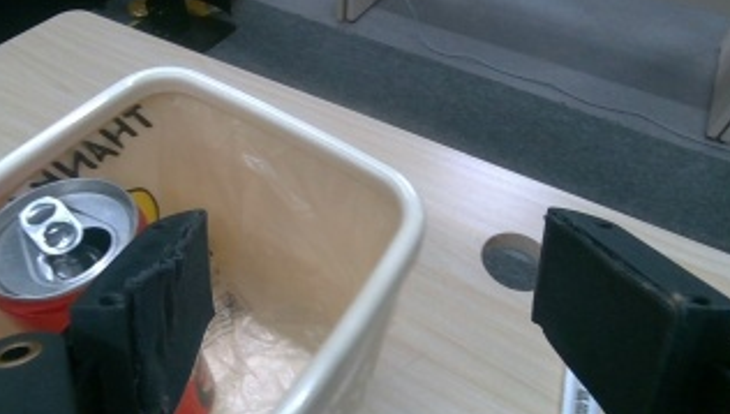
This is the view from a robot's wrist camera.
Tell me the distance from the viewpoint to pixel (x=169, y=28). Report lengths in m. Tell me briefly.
The camera's distance to pixel (x=169, y=28) comes out to 1.55 m.
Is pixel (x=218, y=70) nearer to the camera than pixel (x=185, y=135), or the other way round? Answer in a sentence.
Of the two, pixel (x=185, y=135) and pixel (x=218, y=70), the one nearest the camera is pixel (x=185, y=135).
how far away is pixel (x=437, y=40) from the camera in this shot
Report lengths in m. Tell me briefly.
Pixel (x=437, y=40) lies at roughly 1.67 m from the camera.
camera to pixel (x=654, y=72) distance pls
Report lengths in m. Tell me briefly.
Pixel (x=654, y=72) lies at roughly 1.63 m from the camera.
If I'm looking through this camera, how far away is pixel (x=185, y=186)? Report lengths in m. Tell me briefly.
The photo places pixel (x=185, y=186) at a depth of 0.27 m.
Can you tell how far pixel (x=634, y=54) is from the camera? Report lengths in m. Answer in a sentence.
From where the picture was taken, pixel (x=634, y=54) is about 1.69 m away.
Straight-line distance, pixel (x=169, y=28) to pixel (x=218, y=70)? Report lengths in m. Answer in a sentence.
Measured point to point, pixel (x=169, y=28) and pixel (x=218, y=70) are 1.25 m apart.
